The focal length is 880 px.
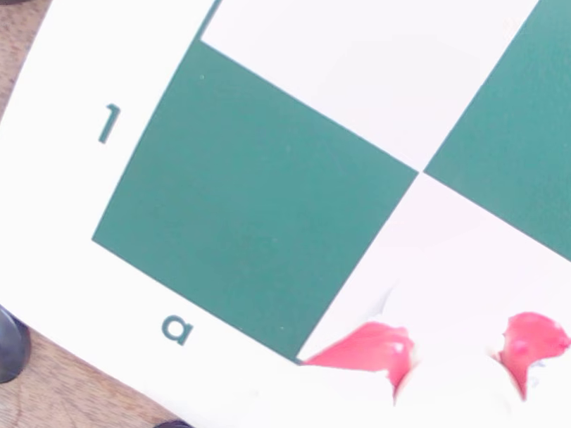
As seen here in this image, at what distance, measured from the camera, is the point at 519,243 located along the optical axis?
122 millimetres

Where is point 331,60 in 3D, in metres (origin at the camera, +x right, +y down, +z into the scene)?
(0.006, -0.021, 0.116)

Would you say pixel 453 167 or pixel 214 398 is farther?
pixel 214 398

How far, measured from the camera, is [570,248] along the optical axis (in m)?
0.121

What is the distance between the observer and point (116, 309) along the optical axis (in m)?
0.136

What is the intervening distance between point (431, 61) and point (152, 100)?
40 millimetres

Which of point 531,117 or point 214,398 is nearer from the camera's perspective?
point 531,117

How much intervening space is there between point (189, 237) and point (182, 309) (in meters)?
0.012

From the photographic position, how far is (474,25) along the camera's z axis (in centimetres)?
11.1

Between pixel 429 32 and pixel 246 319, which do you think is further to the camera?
pixel 246 319

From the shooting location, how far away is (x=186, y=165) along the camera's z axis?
0.125 m

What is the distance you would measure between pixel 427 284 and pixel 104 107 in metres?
0.054

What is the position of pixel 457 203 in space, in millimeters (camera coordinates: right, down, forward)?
(24, -2, 121)

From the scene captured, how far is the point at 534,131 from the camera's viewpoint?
0.379ft

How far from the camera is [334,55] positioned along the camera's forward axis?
11.6cm

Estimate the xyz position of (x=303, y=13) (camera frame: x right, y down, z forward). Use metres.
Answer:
(0.002, -0.027, 0.114)

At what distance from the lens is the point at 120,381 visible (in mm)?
141

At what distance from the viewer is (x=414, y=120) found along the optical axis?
0.117m

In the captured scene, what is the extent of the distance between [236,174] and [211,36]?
0.020 metres
